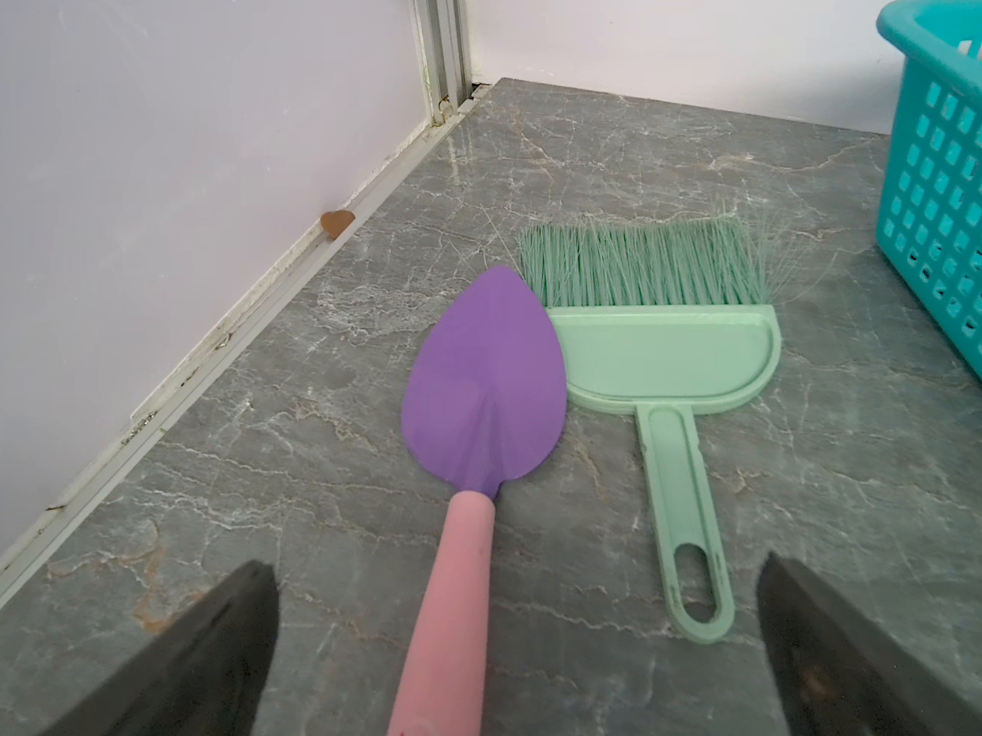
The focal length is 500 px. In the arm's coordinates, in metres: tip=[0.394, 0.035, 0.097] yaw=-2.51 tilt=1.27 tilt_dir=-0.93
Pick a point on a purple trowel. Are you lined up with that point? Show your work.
Purple trowel: at (484, 378)
Spot straight below the gripper: (515, 693)
Gap right in the picture ≈ -0.013 m
Gap up in the picture ≈ 0.107 m
Picture right, in the arm's axes = (cos(yaw), sin(yaw)) = (cos(-2.51), sin(-2.51)) = (-0.807, -0.590)
Picture up, in the arm's axes = (-sin(yaw), cos(yaw)) = (0.590, -0.807)
Move = gap right × picture right + gap up × picture up = -0.013 × (-0.807, -0.590) + 0.107 × (0.590, -0.807) = (0.074, -0.079) m
Target = tip + move = (0.394, 0.035) + (0.074, -0.079) = (0.468, -0.044) m
Length of the move = √(0.074² + (-0.079)²) = 0.108 m
Lined up (within 0.02 m)? 0.108 ≥ 0.02, so no
